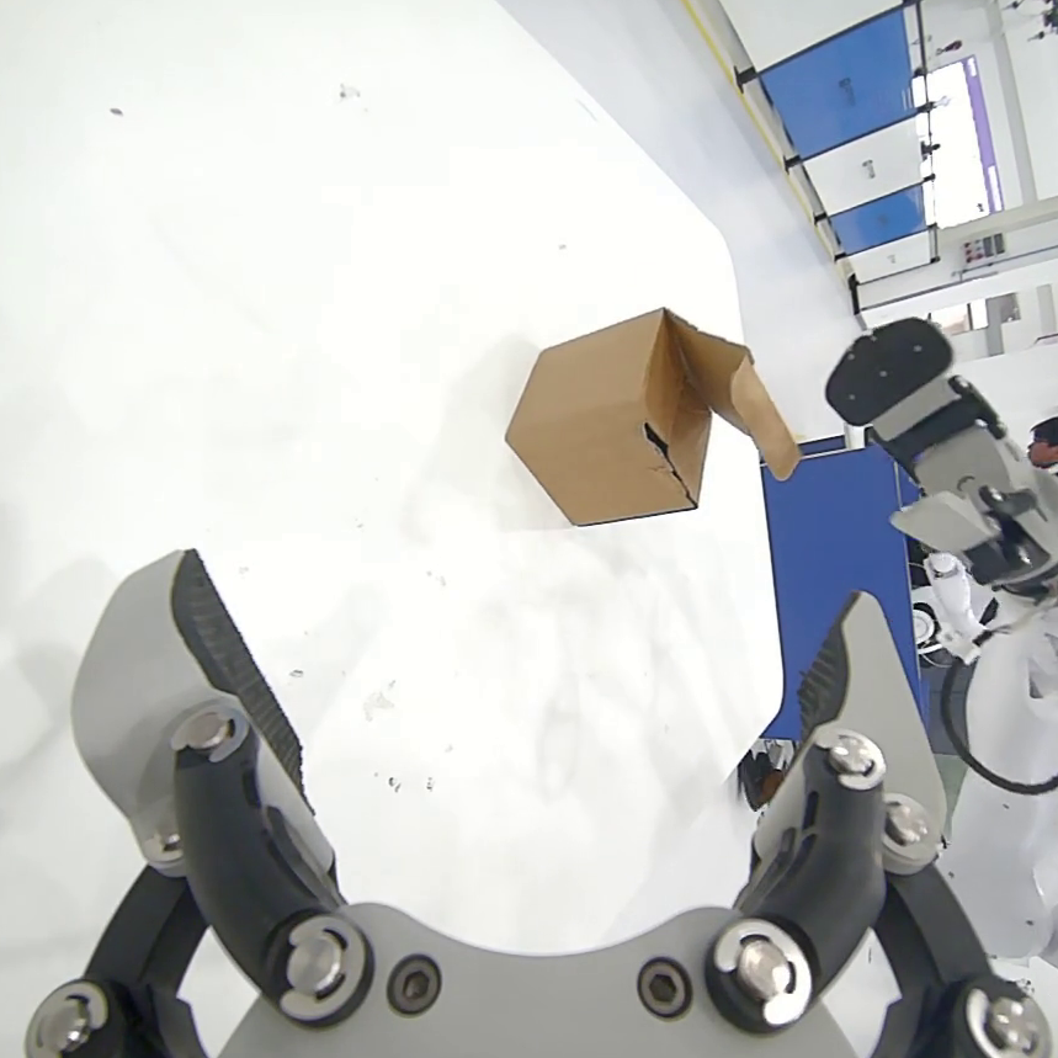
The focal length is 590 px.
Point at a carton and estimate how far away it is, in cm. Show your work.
Location: (606, 440)
Edge pixels: (611, 325), (677, 512)
Apparent span = sqrt((677 - 611)^2 + (512 - 325)^2) = 198 px
True span ≈ 10.8 cm
Depth = focal length * true span / apparent span = 590 * 10.8 / 198 = 32.2 cm
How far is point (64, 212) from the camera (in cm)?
16.1
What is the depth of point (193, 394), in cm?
19.0
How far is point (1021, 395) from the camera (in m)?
5.481
